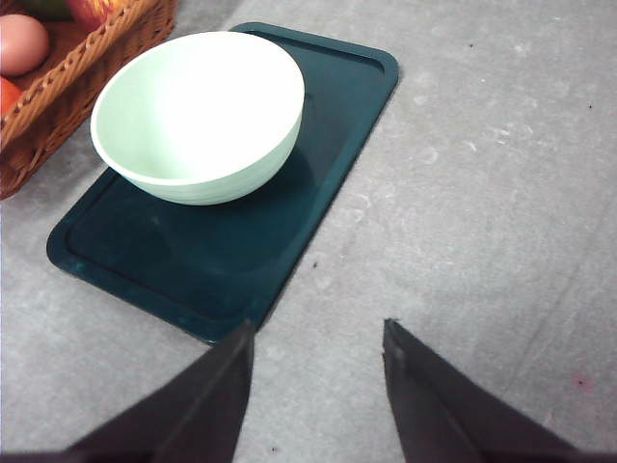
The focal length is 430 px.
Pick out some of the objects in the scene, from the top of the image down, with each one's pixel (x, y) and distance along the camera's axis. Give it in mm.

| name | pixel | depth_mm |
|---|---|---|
| brown egg | [24, 42] | 372 |
| brown wicker basket | [57, 96] | 294 |
| light green bowl | [201, 118] | 321 |
| dark green tray | [204, 271] | 277 |

